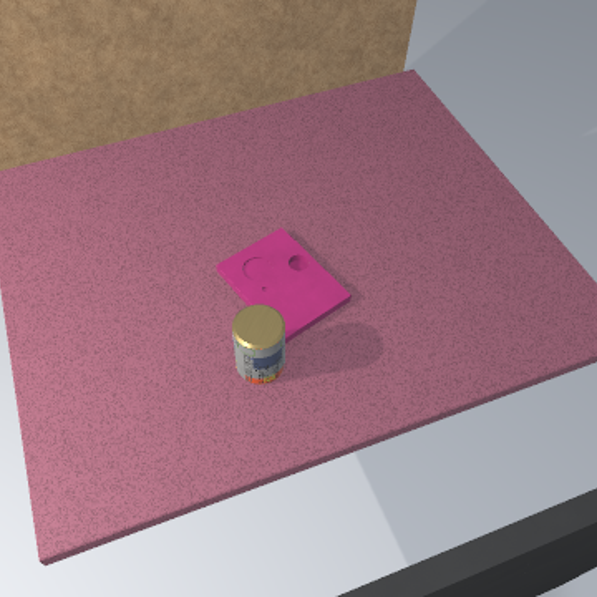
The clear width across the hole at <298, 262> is 1.4 inches.
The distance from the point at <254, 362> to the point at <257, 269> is 8.5 inches.
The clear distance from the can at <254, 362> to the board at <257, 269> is 0.4 inches.
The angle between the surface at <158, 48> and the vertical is 0 degrees.
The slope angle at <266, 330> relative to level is 0 degrees.
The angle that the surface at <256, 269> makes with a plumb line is 89 degrees.
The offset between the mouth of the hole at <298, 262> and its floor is 0.5 inches.
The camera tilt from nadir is 35 degrees.
